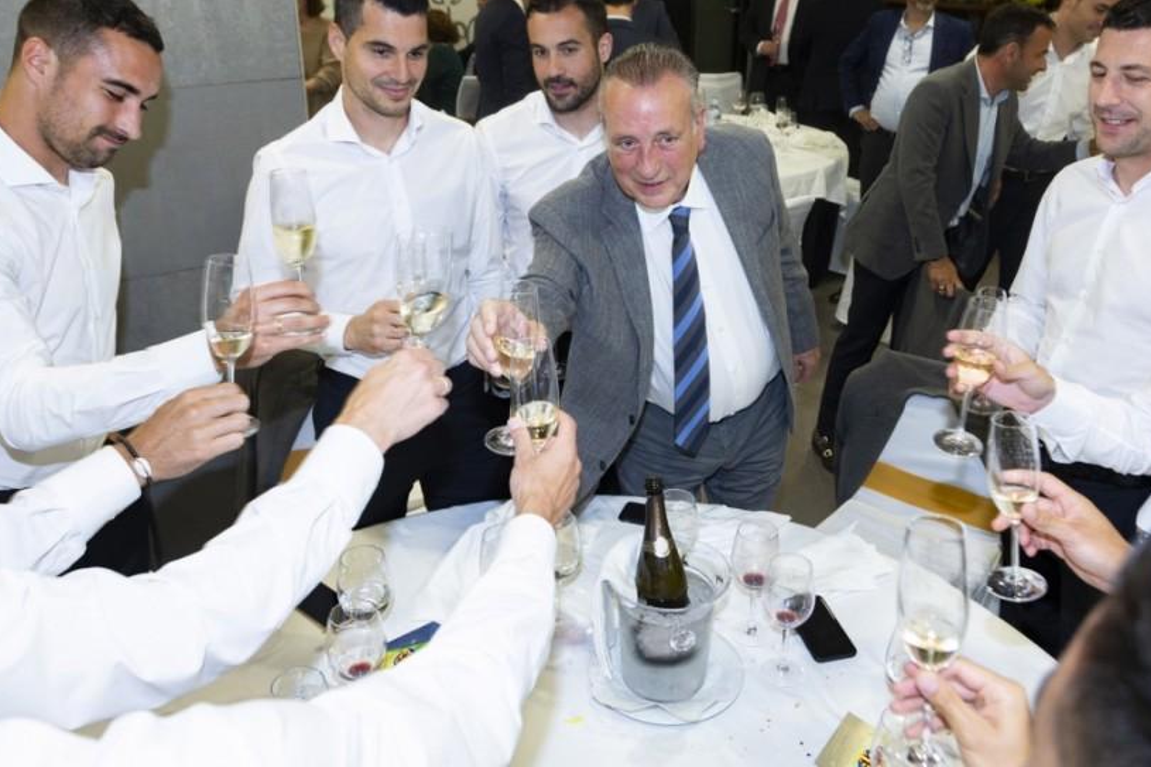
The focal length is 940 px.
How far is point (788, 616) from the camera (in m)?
1.656
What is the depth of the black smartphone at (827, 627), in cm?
173.0
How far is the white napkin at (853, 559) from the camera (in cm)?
196.1
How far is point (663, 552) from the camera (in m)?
1.767
